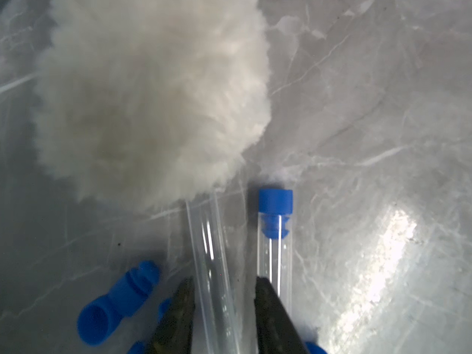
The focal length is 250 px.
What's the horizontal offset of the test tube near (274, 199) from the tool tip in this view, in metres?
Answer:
0.020 metres to the right
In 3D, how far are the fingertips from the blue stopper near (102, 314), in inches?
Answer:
2.3 inches
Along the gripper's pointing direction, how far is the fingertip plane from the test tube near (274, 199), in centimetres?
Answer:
2.8 centimetres
